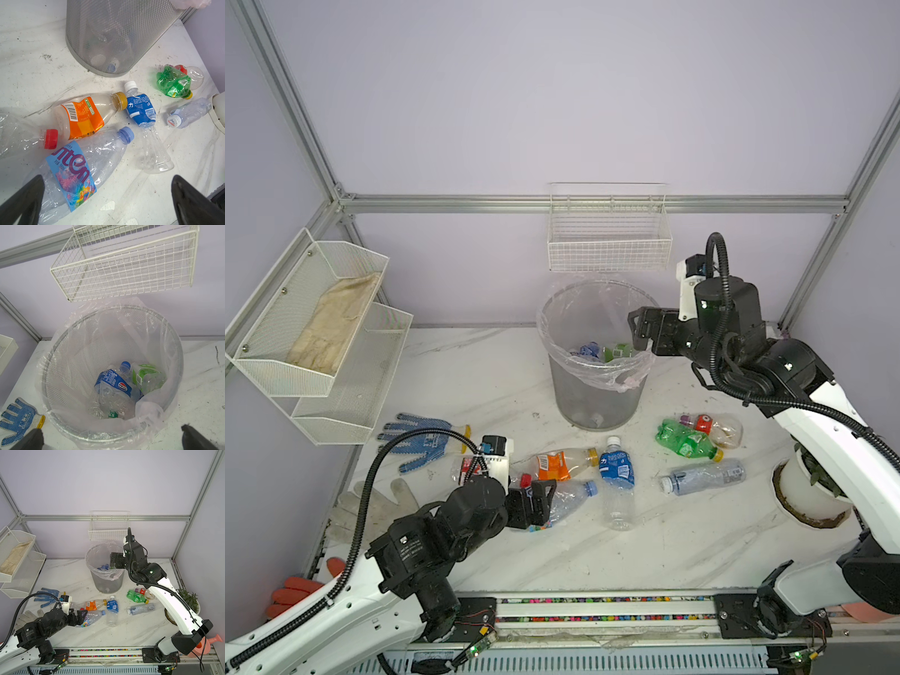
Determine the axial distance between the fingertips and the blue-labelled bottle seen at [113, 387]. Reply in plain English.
Projected onto the approach axis, the distance from the fingertips to the blue-labelled bottle seen at [113, 387] comes to 246 millimetres.
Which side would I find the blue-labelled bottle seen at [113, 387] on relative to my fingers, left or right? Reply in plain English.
To reach the blue-labelled bottle seen at [113, 387], the hand has to go right.
